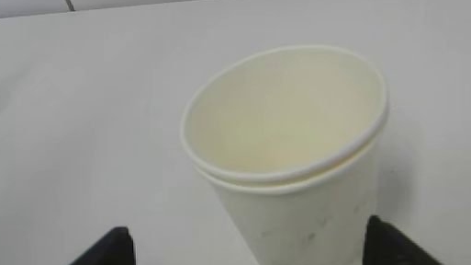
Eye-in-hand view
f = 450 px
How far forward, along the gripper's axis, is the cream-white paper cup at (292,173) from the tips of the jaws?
The forward offset of the cream-white paper cup at (292,173) from the gripper's fingertips along the gripper's pointing direction is 18 millimetres.
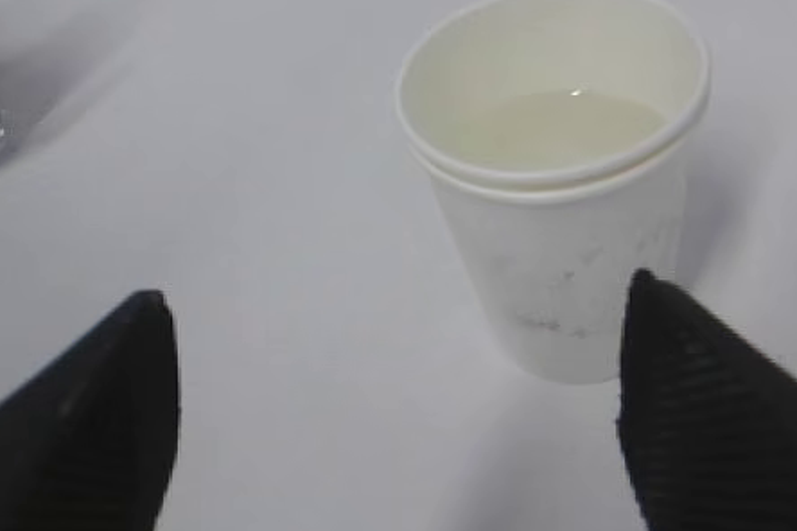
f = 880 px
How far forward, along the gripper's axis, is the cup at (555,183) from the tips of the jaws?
The forward offset of the cup at (555,183) from the gripper's fingertips along the gripper's pointing direction is 64 millimetres.
